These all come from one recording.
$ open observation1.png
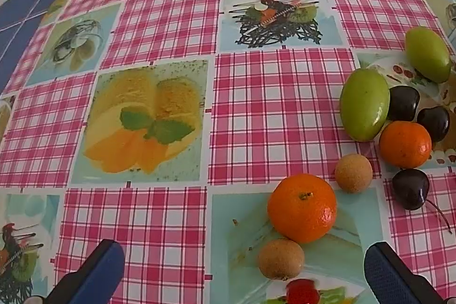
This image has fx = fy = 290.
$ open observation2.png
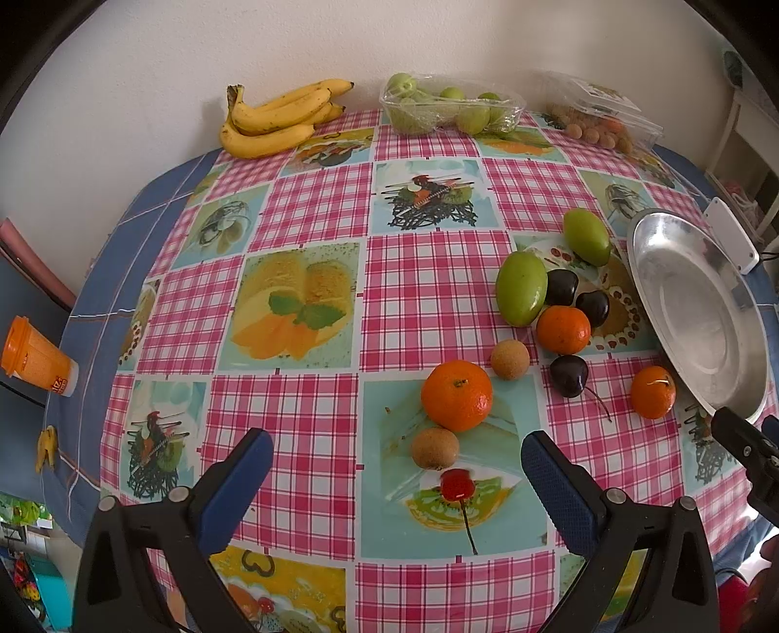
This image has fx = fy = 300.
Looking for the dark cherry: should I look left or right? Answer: right
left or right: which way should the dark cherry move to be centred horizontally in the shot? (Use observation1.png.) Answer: left
